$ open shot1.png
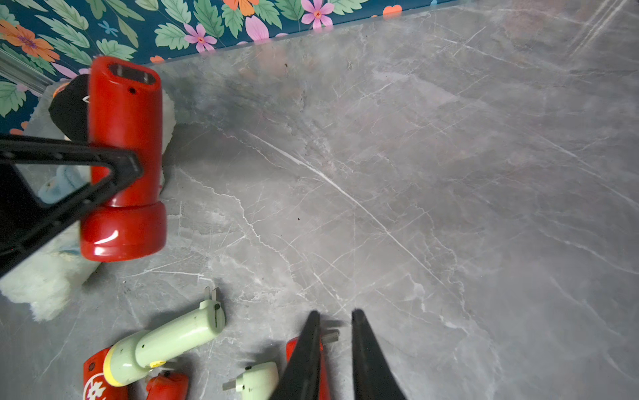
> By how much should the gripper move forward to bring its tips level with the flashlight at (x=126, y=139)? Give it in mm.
about 68 millimeters
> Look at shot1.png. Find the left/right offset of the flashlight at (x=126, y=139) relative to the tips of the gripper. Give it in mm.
122 millimeters left
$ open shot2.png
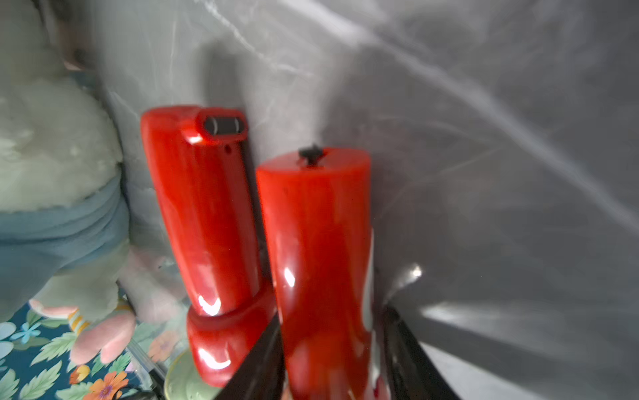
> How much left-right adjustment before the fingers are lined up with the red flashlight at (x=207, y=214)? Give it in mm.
51 millimeters left
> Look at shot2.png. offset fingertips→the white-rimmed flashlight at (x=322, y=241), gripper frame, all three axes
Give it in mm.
3 millimeters left, 51 millimeters up, 15 millimeters back
